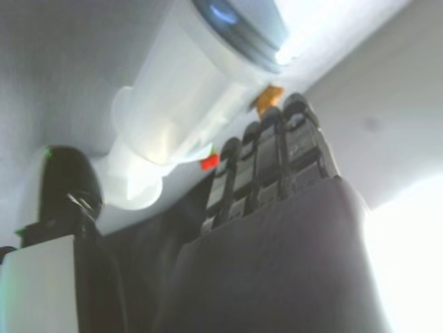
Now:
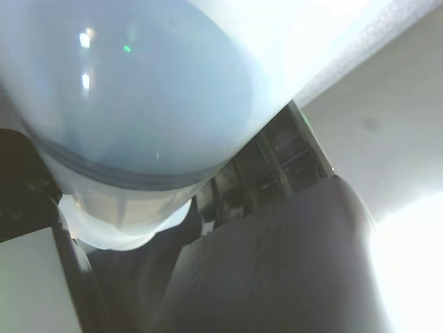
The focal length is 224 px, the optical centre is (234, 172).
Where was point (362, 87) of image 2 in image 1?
[374, 61]
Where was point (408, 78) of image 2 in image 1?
[419, 50]
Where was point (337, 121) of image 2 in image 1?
[349, 97]
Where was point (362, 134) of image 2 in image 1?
[374, 109]
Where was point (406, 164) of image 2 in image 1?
[418, 138]
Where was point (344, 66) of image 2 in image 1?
[354, 34]
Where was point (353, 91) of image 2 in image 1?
[365, 66]
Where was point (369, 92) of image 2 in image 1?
[381, 66]
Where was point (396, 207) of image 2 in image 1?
[409, 183]
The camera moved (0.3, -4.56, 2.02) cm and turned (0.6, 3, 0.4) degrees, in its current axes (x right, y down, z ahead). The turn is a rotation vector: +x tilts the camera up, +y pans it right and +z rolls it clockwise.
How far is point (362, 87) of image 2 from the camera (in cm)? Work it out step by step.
Match in image 1: (374, 61)
Lens distortion: small
Corrected for the turn = (374, 61) rotated by (-0.6, -3, -0.4) degrees = (357, 66)
Shift in y = 66 - 87 = -21 px
Pixels from centre = 66 - 172 = -106 px
Depth = (focal length · move down - pixels from centre · move ahead) / shift = (224 · (-4.56) - (-106) · 2.02) / (-21) = (-1021.44 - (-214.12)) / (-21) = -807.32 / (-21) = 38.4 cm
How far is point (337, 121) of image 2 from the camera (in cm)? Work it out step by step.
Match in image 1: (349, 97)
Lens distortion: small
Corrected for the turn = (349, 97) rotated by (-0.6, -3, -0.4) degrees = (334, 101)
Shift in y = 101 - 121 = -20 px
Pixels from centre = 101 - 172 = -71 px
Depth = (focal length · move down - pixels from centre · move ahead) / shift = (224 · (-4.56) - (-71) · 2.02) / (-20) = (-1021.44 - (-143.42)) / (-20) = -878.02 / (-20) = 43.9 cm
